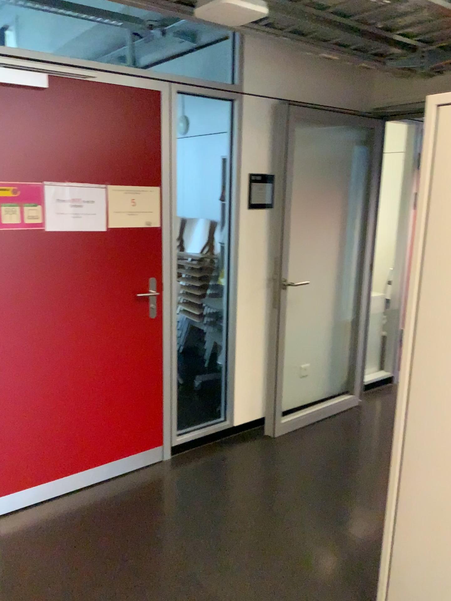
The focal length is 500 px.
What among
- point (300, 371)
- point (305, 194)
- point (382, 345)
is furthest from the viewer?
point (382, 345)

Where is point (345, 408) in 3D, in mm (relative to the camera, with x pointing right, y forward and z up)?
(903, 3748, -858)

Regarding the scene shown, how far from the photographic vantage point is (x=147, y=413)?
114 inches

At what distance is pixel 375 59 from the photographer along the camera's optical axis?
107 inches

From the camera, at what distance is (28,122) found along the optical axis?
2.21m

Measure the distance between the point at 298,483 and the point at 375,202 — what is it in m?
2.01

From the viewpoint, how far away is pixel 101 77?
7.72ft

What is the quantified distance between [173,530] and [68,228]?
5.04ft

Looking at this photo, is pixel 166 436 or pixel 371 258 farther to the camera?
pixel 371 258

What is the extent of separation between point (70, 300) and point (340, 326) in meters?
2.07

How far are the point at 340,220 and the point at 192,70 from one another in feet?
7.74

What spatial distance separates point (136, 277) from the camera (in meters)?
2.68

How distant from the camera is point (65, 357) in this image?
2527 mm

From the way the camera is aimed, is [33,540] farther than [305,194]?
No

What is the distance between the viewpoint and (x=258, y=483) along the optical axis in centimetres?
279

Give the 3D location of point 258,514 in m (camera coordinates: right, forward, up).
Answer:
(0.17, 2.53, -1.11)

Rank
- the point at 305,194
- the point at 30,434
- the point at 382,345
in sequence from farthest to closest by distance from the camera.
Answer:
1. the point at 382,345
2. the point at 305,194
3. the point at 30,434

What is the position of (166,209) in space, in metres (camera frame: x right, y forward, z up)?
(-0.31, 2.70, 0.46)

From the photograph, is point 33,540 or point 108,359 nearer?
point 33,540

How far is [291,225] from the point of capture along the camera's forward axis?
3242 mm

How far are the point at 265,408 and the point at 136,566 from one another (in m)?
1.41

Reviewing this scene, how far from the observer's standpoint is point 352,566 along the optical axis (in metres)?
2.18

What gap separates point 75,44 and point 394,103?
3.00 meters
